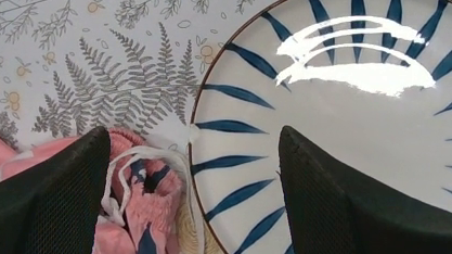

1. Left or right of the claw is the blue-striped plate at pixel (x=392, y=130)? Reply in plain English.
The answer is right.
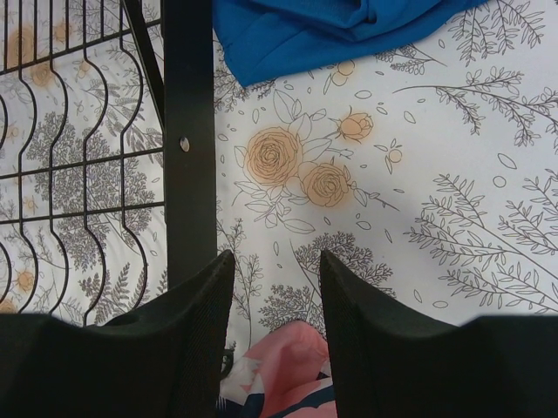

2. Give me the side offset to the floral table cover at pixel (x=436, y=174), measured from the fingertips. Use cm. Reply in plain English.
Should be 8.9 centimetres right.
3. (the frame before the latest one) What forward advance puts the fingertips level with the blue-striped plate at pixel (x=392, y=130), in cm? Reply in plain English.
Around 5.7 centimetres to go.
